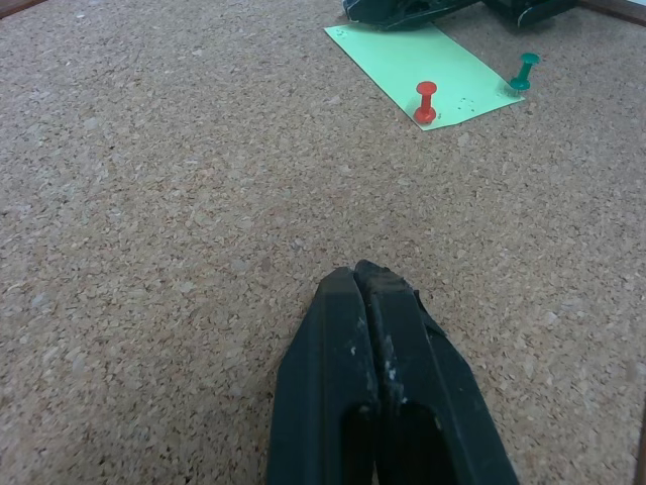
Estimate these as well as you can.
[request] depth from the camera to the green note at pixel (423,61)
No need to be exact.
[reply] approx. 17 cm
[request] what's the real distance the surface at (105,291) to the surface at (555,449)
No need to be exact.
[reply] approx. 11 cm
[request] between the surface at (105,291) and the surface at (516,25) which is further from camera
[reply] the surface at (516,25)
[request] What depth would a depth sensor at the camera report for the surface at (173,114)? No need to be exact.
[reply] approx. 14 cm
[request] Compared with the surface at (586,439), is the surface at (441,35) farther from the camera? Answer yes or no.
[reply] yes
